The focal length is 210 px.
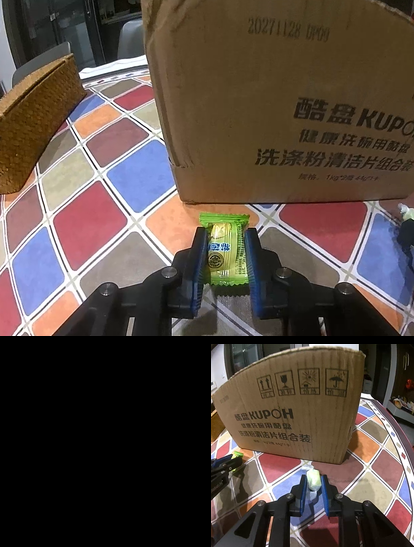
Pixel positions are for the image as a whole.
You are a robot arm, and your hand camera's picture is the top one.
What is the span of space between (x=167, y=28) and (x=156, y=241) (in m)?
0.13

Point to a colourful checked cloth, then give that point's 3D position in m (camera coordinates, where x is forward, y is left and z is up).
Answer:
[86, 218], at (0.158, 0.107, -0.043)

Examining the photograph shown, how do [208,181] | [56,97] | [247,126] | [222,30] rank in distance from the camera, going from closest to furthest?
[222,30] → [247,126] → [208,181] → [56,97]

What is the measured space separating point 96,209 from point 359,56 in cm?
21.0

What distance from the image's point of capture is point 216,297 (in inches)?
4.40

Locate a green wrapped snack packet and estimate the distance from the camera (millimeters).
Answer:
[225, 249], 107 millimeters

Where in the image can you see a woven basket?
(19, 134)

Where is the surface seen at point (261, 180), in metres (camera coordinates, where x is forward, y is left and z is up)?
(0.130, -0.035, -0.008)

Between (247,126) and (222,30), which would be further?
(247,126)

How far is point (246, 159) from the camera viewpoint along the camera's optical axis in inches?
4.60

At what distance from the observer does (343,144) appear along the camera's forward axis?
10.0 centimetres

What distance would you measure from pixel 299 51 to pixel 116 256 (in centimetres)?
16.7

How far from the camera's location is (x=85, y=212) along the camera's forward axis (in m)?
0.16

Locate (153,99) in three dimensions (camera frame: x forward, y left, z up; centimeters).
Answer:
(28.9, 8.0, 10.1)

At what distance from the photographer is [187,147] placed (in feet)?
0.37

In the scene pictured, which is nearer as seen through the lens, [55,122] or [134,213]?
[134,213]

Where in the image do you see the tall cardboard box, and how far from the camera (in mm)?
(296, 97), 83 mm

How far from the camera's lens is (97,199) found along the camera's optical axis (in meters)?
0.17

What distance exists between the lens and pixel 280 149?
108mm

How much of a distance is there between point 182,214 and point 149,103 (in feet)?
0.62

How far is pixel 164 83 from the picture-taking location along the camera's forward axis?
8.5cm
